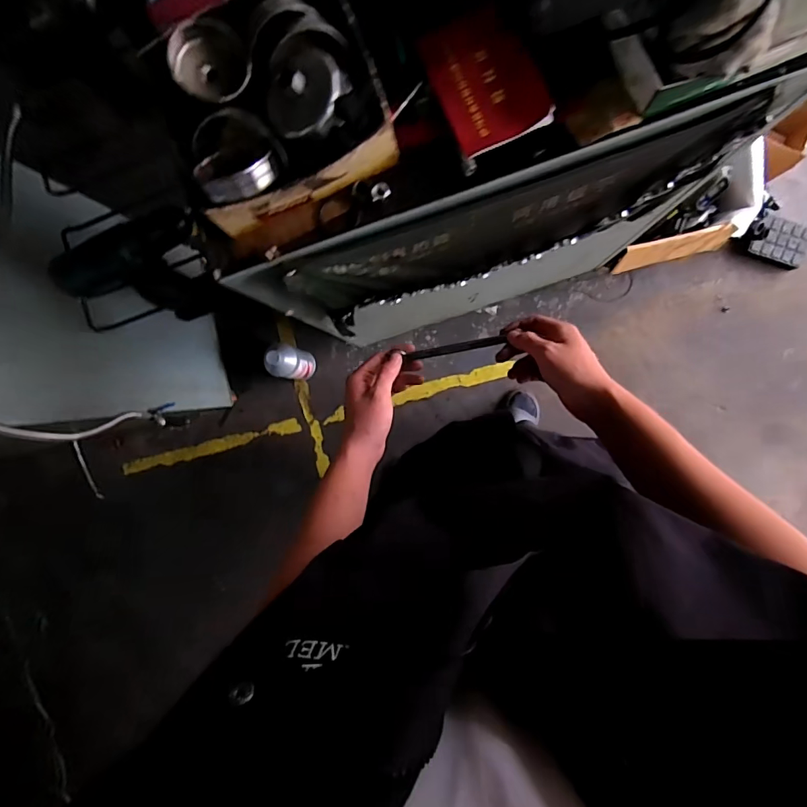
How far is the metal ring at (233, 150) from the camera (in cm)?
43.1
